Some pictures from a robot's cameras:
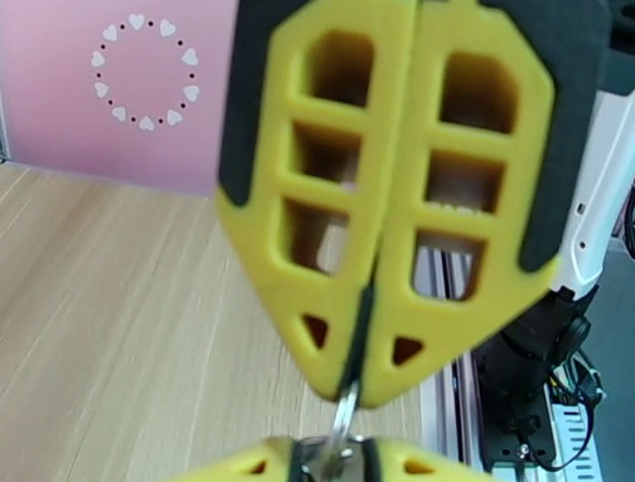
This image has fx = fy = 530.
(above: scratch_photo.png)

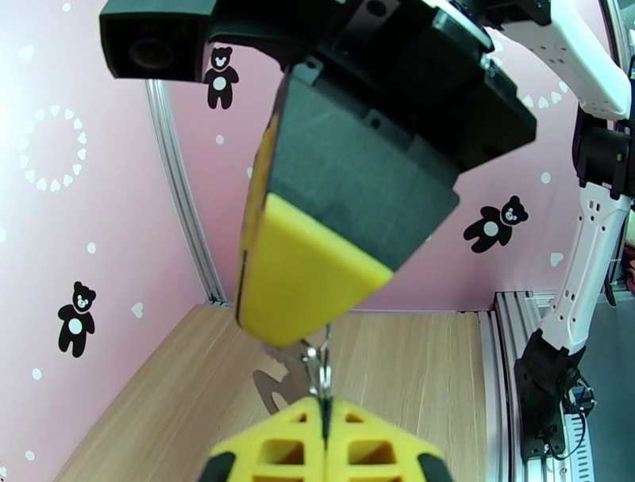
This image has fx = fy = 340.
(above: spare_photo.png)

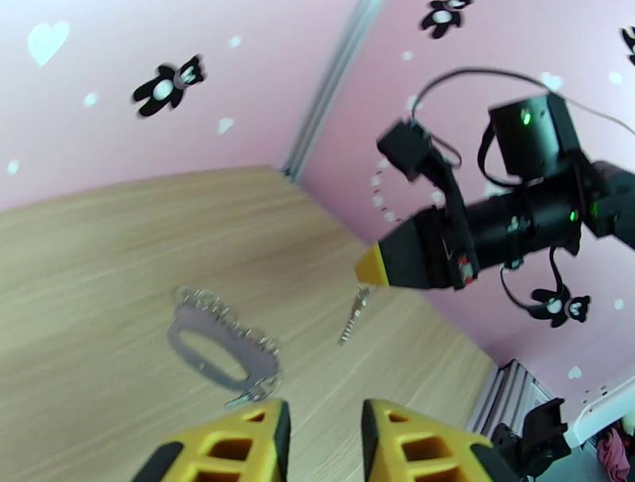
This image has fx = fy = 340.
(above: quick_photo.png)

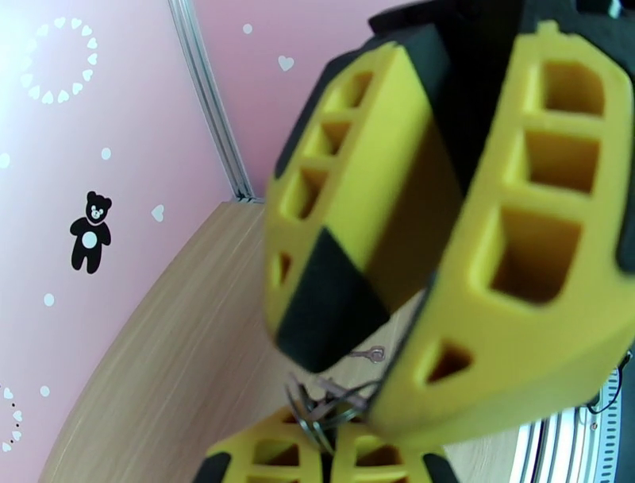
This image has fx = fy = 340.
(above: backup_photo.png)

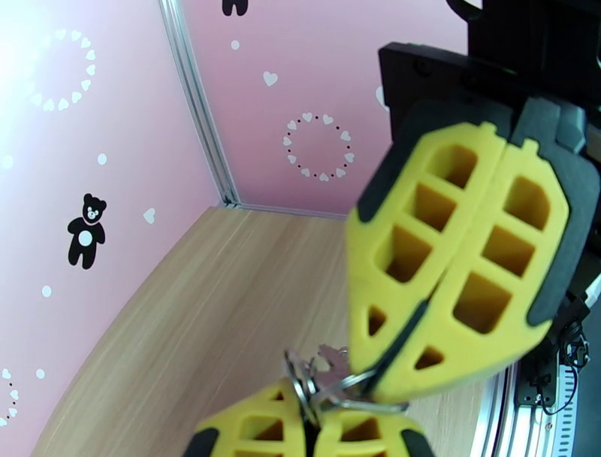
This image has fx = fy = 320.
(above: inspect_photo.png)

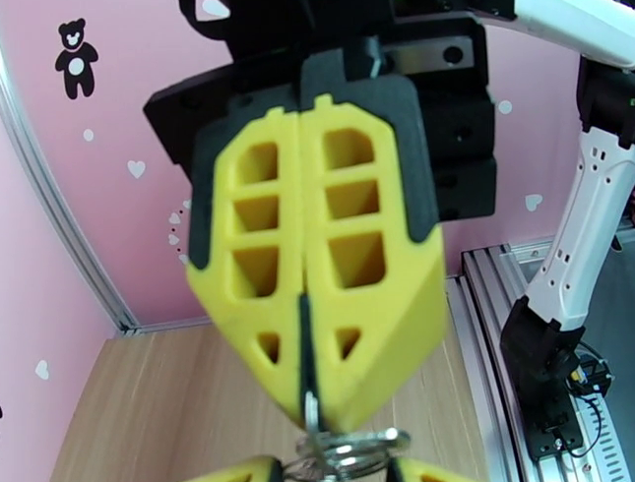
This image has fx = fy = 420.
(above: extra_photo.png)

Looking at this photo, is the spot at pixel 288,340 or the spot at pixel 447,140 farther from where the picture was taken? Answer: It would be the spot at pixel 447,140.
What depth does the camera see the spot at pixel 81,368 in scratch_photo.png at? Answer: Estimated at 44.0 cm.
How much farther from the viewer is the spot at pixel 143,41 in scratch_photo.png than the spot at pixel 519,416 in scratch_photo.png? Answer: The gap is 21.5 cm.
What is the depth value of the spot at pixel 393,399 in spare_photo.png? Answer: Maybe 47.5 cm.
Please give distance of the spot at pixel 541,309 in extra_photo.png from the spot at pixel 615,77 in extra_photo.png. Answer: About 24.0 cm.
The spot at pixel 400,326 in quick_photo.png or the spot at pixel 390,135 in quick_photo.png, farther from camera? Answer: The spot at pixel 400,326 in quick_photo.png.
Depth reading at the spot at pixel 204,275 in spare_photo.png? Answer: It's 87.6 cm away.
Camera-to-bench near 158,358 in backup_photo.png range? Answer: Around 49.2 cm.
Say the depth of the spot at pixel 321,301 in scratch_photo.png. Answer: I'd estimate 7.9 cm.
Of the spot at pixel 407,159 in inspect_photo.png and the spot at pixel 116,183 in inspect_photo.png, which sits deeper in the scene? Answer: The spot at pixel 116,183 in inspect_photo.png is farther.
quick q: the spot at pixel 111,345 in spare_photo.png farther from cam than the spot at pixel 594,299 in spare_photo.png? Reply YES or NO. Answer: YES
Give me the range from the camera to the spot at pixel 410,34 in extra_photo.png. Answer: Roughly 10.7 cm.
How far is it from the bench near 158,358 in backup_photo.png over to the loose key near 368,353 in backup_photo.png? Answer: ~35.1 cm
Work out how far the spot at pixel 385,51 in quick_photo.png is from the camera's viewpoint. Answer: The spot at pixel 385,51 in quick_photo.png sits about 66.0 cm away.
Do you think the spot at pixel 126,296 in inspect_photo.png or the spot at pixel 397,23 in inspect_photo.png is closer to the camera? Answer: The spot at pixel 397,23 in inspect_photo.png is nearer.
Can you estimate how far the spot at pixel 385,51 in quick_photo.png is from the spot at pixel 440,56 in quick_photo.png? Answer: ~13.5 cm
